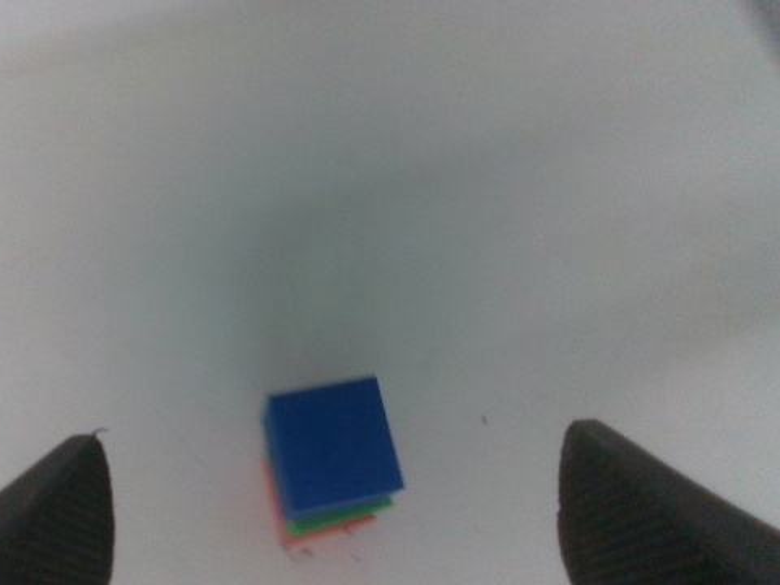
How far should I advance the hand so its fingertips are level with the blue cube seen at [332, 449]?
0.162 metres

